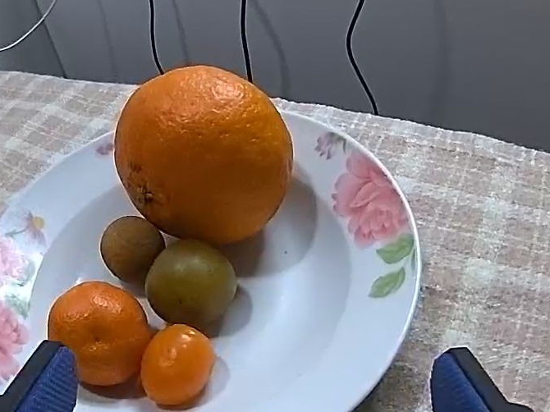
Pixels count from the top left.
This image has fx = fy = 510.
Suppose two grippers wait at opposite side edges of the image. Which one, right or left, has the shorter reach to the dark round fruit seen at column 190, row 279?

left

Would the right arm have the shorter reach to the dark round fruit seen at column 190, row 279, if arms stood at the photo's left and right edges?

no

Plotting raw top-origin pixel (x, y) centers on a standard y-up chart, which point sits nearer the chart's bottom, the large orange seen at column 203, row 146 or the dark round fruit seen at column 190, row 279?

the large orange

